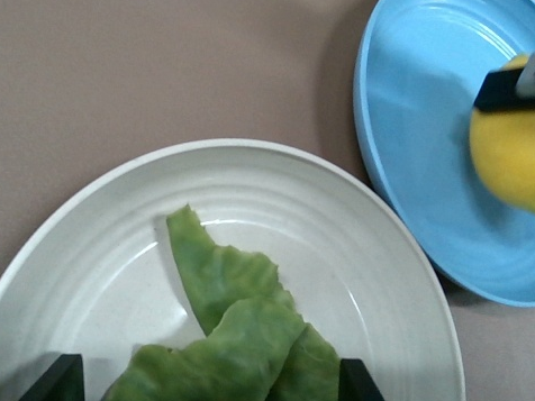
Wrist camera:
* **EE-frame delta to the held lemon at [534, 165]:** 15 centimetres to the right, 8 centimetres up and 5 centimetres forward
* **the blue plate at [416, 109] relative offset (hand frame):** 11 centimetres to the right, 11 centimetres up and 9 centimetres forward
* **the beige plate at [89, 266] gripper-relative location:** 4 centimetres to the left, 4 centimetres up and 0 centimetres back
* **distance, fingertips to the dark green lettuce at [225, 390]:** 1 centimetre
